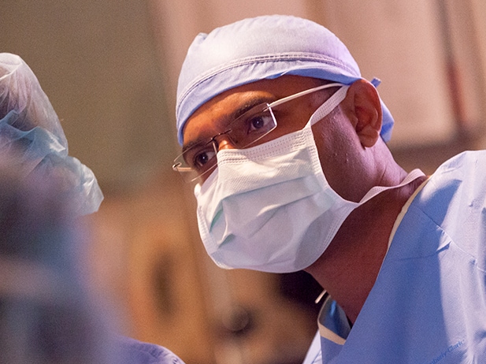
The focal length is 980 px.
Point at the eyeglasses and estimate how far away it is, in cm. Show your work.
Position in the image: (235, 135)
Opposite edges: (175, 170), (340, 83)
Size in the image = sqrt((340 - 175)^2 + (170 - 83)^2) = 187 px
True size ≈ 18.3 cm
Depth = focal length * true size / size in the image = 980 * 18.3 / 187 = 95.9 cm
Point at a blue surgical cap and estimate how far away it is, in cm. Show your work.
Position in the image: (263, 61)
Opposite edges: (183, 67), (350, 54)
Size in the image = sqrt((350 - 183)^2 + (67 - 54)^2) = 168 px
True size ≈ 16.7 cm
Depth = focal length * true size / size in the image = 980 * 16.7 / 168 = 97.4 cm
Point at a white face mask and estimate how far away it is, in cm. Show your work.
Position in the image: (274, 203)
Opposite edges: (205, 247), (420, 171)
Size in the image = sqrt((420 - 205)^2 + (247 - 171)^2) = 228 px
True size ≈ 22.0 cm
Depth = focal length * true size / size in the image = 980 * 22.0 / 228 = 94.6 cm
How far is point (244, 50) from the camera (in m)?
0.963
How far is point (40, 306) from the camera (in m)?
0.541
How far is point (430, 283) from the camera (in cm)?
89.4
